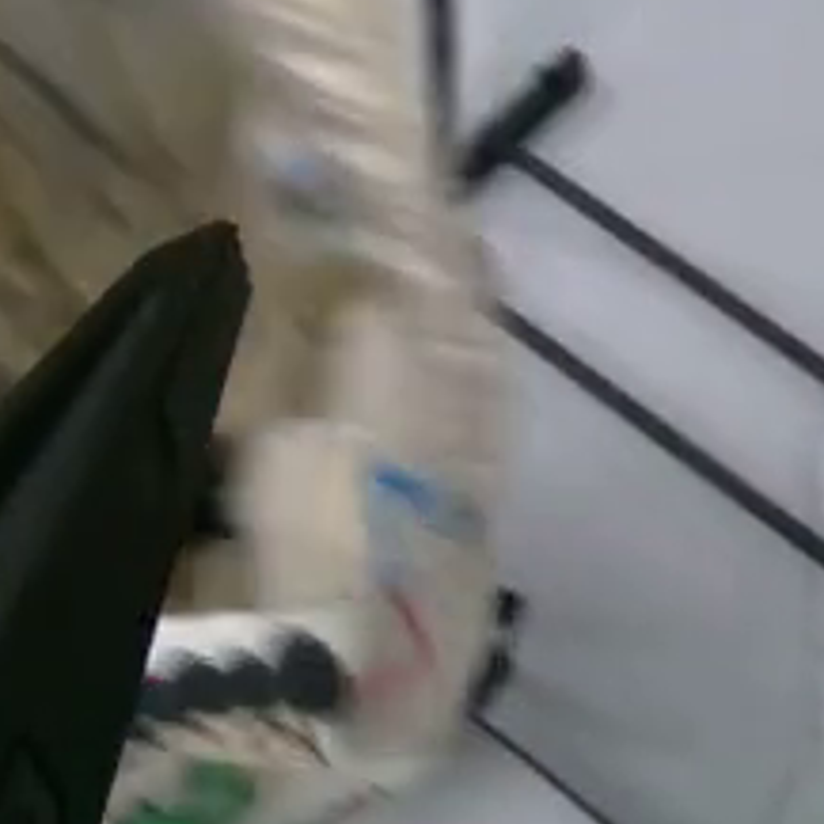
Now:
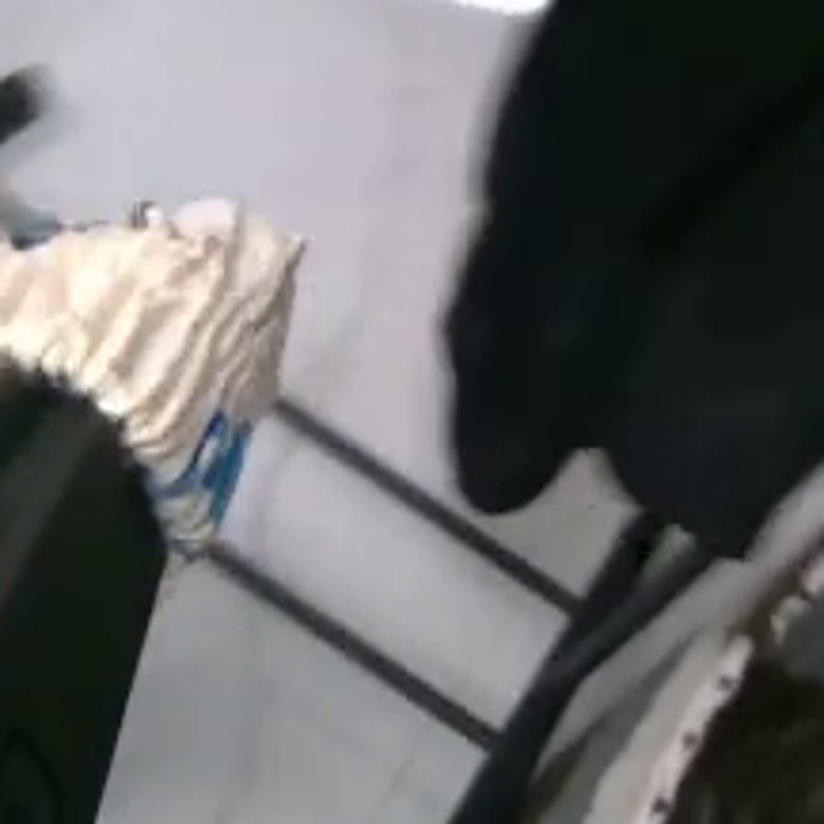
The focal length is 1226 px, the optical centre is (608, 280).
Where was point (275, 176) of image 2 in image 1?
[797, 142]
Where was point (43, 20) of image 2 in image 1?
[574, 5]
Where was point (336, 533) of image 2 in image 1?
out of view
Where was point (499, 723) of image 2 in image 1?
out of view
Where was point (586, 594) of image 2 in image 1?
out of view
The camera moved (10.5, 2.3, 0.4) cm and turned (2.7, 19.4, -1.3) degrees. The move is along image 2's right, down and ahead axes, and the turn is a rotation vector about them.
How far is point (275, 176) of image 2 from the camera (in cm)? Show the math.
Same point in image 1: (797, 142)
Lens distortion: small
With the camera's turn undone = (797, 142) rotated by (-2.7, -19.4, 1.3) degrees = (380, 200)
Parallax in x = 380 − 275 = 105 px
Pixels from centre = 380 − 608 = -228 px
Depth = (focal length × move right − pixels from centre × move ahead) ÷ parallax = (1226 × 10.5 − (-228) × 0.4) ÷ 105 = (12873 − (-91.2)) ÷ 105 = 12964.2 ÷ 105 = 123.5 cm
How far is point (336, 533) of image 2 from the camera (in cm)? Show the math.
Same point in image 1: out of view, so can't triangulate
Depth ≈ 106.8 cm
